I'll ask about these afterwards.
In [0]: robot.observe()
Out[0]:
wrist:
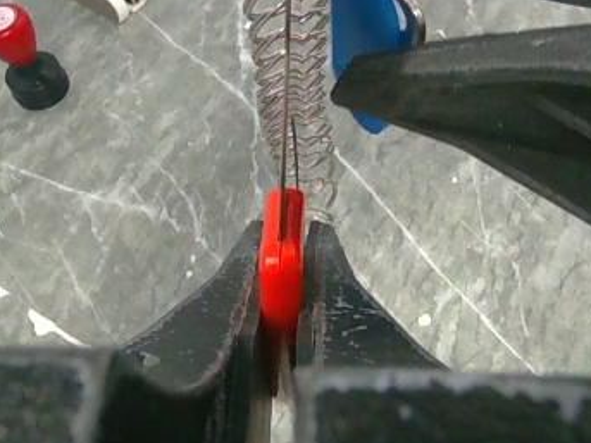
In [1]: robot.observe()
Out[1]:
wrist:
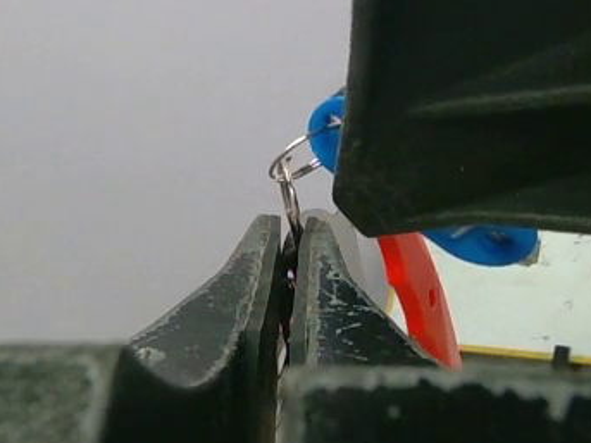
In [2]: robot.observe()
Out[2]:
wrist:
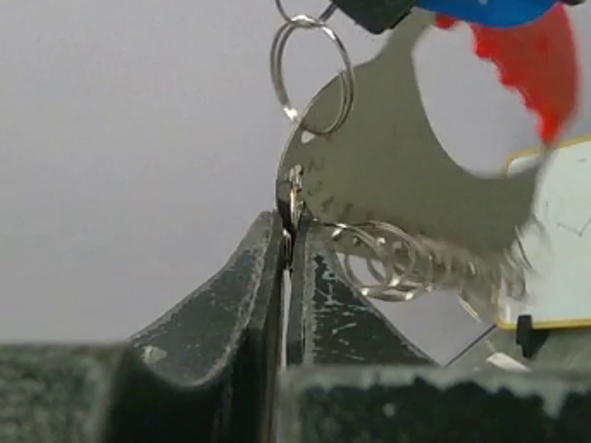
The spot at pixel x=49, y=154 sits 61 centimetres from the camera.
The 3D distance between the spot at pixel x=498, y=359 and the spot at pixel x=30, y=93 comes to 50 centimetres.
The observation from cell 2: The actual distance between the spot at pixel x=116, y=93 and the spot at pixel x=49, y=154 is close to 8 centimetres.
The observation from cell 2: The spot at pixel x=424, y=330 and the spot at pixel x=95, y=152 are 40 centimetres apart.
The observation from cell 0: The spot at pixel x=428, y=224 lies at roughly 42 centimetres from the camera.
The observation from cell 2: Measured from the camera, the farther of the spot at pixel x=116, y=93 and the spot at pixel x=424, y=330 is the spot at pixel x=424, y=330.
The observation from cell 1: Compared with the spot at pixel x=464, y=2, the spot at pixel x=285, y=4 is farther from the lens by 58 centimetres.
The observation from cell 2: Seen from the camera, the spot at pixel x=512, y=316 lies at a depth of 69 centimetres.
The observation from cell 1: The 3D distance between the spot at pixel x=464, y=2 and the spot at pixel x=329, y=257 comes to 5 centimetres.
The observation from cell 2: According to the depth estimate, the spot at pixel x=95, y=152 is 62 centimetres from the camera.
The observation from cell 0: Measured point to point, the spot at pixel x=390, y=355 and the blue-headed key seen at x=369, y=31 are 7 centimetres apart.
